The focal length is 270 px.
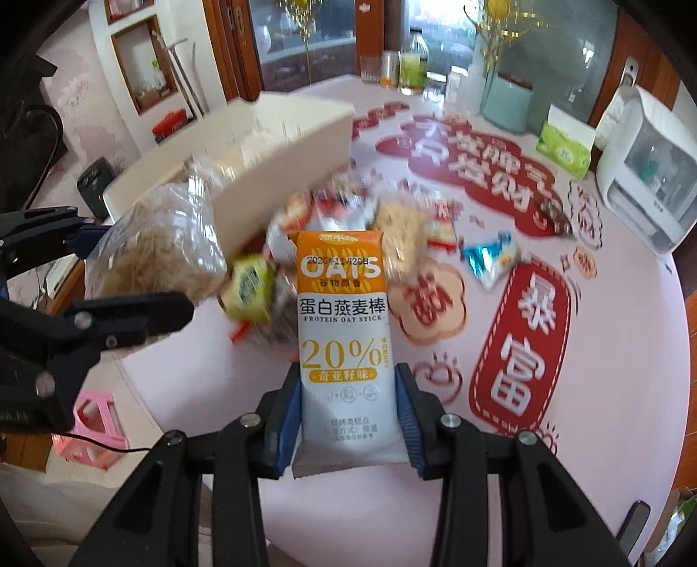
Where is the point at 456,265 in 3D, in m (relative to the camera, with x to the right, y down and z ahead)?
(0.112, -0.036, 0.262)

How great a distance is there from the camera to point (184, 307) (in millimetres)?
89

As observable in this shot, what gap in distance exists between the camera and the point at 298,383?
10.3cm

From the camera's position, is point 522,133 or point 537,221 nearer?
point 537,221

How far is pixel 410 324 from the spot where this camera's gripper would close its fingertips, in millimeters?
117

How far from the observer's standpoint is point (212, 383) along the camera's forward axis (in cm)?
20.9

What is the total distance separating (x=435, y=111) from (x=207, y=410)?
661 millimetres

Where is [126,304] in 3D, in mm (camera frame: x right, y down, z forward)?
(-78, 1, 69)

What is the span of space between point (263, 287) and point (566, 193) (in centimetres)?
51.9

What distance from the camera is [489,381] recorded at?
0.204 metres

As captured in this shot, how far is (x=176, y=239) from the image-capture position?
85 mm

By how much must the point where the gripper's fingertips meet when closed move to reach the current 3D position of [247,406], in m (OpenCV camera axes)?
(-0.087, 0.053, 0.071)

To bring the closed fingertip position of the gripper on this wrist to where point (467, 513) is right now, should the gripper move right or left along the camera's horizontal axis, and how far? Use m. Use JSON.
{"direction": "right", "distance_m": 0.025}

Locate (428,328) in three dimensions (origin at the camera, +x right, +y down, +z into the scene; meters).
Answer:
(0.070, 0.025, 0.230)

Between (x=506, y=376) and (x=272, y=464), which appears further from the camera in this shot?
(x=506, y=376)

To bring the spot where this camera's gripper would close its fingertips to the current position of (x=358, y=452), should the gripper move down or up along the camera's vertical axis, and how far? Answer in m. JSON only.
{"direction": "down", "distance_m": 0.026}

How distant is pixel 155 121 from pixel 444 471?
1.811 meters

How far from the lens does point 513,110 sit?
0.390 meters

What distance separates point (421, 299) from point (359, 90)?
61.4cm

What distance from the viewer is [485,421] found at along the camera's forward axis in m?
0.187

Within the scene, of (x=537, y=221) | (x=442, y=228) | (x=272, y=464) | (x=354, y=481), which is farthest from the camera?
(x=537, y=221)

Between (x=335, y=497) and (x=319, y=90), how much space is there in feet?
2.626

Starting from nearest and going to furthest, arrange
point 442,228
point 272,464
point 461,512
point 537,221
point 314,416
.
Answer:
point 461,512 → point 272,464 → point 314,416 → point 442,228 → point 537,221

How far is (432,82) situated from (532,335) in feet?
2.070

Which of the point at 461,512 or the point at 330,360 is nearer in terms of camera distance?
the point at 461,512

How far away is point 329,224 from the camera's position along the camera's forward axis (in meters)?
0.222

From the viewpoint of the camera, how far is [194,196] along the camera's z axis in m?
0.099
